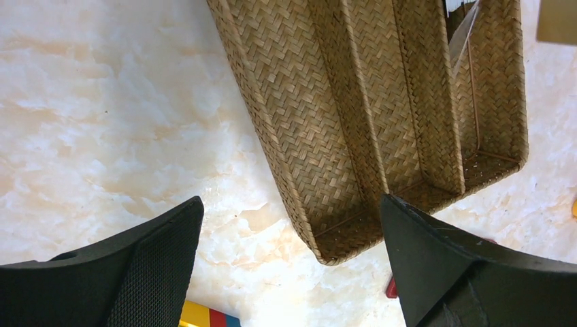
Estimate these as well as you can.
the tan-yellow credit card seen at <561, 30> is the destination; in depth from the camera, the wicker basket seen at <339, 49> goes farther
Measured against the wicker basket seen at <339, 49>, the tan-yellow credit card seen at <561, 30> falls to the right in the image.
